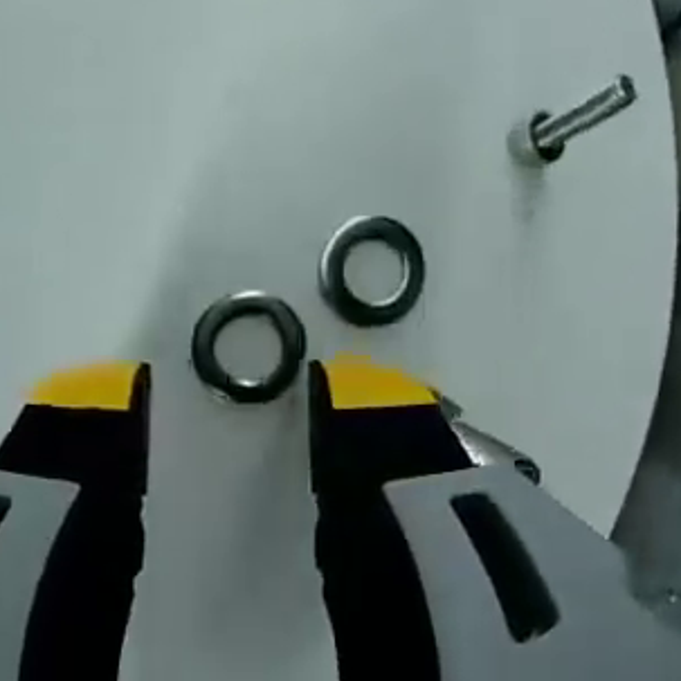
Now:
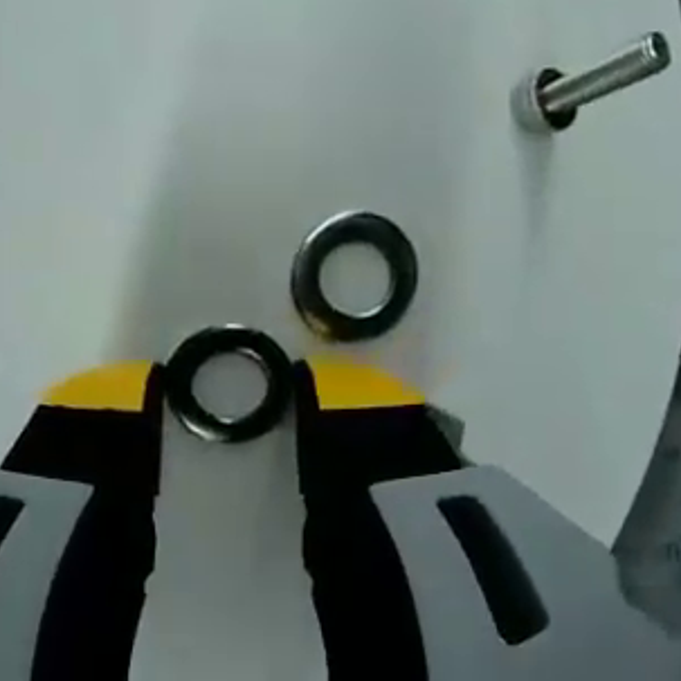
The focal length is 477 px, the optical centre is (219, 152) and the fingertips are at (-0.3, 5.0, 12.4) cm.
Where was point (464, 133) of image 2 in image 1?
[466, 160]
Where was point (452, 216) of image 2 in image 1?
[453, 231]
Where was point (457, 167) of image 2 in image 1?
[460, 188]
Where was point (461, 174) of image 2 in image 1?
[464, 194]
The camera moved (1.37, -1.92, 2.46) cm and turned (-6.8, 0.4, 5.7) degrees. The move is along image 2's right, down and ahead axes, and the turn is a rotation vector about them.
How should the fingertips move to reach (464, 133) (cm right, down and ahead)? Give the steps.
Same point in image 1: (466, 160)
Lens distortion: noticeable, but triangulation still works here
Corrected for the turn = (466, 160) rotated by (6.8, -0.4, -5.7) degrees = (461, 79)
Shift in y = 79 - 133 = -54 px
Pixels from centre = 79 - 152 = -73 px
Depth = (focal length × move down - pixels from centre × move ahead) / shift = (477 × (-1.92) - (-73) × 2.46) / (-54) = (-915.84 - (-179.58)) / (-54) = -736.26 / (-54) = 13.6 cm
Right of the camera ≈ 7.7 cm
Down from the camera ≈ -0.6 cm
From the fingertips = (right, down, depth) - fingertips = (7.7, -0.6, 13.6) - (-0.3, 5.0, 12.4) = (8.0, -5.6, 1.2) cm
Between the fingers? no
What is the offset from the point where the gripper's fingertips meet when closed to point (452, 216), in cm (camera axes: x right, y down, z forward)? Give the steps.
Same point in image 1: (453, 231)
Lens distortion: noticeable, but triangulation still works here
Corrected for the turn = (453, 231) rotated by (6.8, -0.4, -5.7) degrees = (450, 151)
Shift in y = 151 - 216 = -65 px
Pixels from centre = 151 - 152 = -1 px
Depth = (focal length × move down - pixels from centre × move ahead) / shift = (477 × (-1.92) - (-1) × 2.46) / (-65) = (-915.84 - (-2.46)) / (-65) = -913.38 / (-65) = 14.1 cm
Right of the camera ≈ 7.6 cm
Down from the camera ≈ 2.1 cm
From the fingertips = (right, down, depth) - fingertips = (7.6, 2.1, 14.1) - (-0.3, 5.0, 12.4) = (7.9, -2.9, 1.7) cm
Between the fingers? no
